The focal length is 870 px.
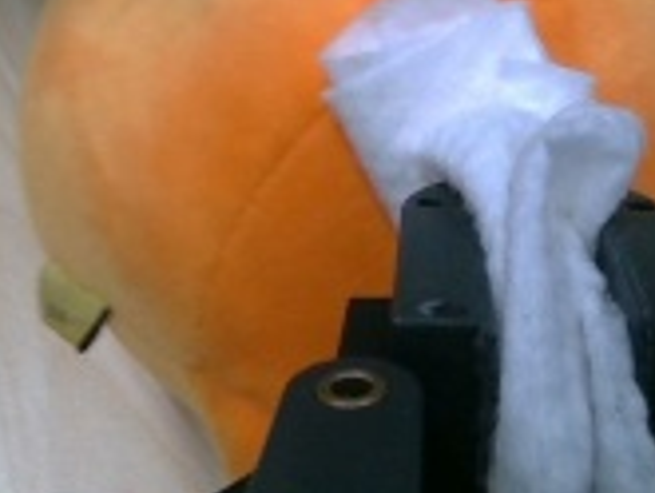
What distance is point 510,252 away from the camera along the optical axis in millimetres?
85

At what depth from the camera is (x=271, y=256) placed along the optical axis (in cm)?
10.6

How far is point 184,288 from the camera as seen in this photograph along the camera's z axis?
11.0cm

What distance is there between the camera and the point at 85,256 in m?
0.146

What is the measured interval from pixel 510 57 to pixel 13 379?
0.434 ft

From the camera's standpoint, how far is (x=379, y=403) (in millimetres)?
68

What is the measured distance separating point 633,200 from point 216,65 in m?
0.066

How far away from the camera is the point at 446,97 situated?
100 mm

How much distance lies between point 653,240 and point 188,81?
7.6cm

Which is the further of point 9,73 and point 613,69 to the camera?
point 9,73

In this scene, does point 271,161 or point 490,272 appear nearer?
point 490,272

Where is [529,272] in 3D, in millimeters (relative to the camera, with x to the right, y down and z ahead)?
(20, 3, 83)

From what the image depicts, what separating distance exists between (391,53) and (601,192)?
0.031 meters

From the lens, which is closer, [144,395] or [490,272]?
[490,272]

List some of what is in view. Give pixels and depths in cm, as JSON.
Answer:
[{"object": "bunched white wipe", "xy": [494, 137], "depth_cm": 9.4}]

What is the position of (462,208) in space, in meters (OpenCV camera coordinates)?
(0.015, -0.004, 0.093)

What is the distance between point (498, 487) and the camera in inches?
3.04

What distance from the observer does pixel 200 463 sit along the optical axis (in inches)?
6.99
